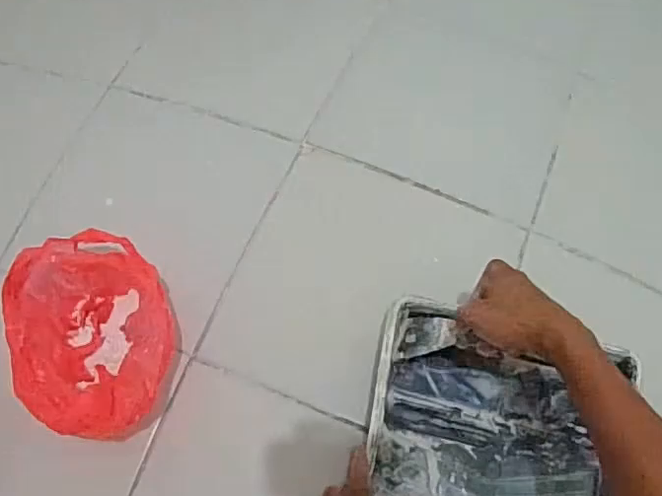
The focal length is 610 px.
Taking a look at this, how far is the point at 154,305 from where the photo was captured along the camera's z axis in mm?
618

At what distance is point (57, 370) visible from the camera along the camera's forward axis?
586 mm

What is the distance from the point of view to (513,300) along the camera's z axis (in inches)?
19.13

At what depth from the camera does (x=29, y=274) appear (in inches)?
24.22

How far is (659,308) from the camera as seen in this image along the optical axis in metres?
0.693

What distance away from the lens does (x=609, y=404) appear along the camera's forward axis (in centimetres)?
39.7

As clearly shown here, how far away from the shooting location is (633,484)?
0.357 m

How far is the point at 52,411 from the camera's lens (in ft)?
1.824
